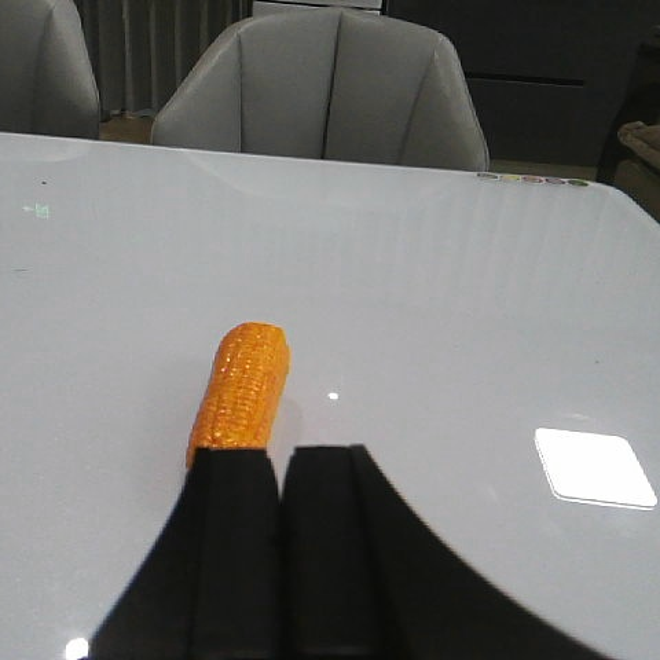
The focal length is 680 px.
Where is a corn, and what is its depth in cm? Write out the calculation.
Pixel: (252, 363)
Endpoints: (208, 389), (277, 409)
Size in the image = √((277 - 208)² + (409 - 389)²) = 72 px
True size ≈ 3.9 cm
Distance from the camera = focal length × true size / size in the image = 680 × 3.9 / 72 = 36.8 cm
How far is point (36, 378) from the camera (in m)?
0.424
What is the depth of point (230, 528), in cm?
9.3
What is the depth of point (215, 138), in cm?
99.8
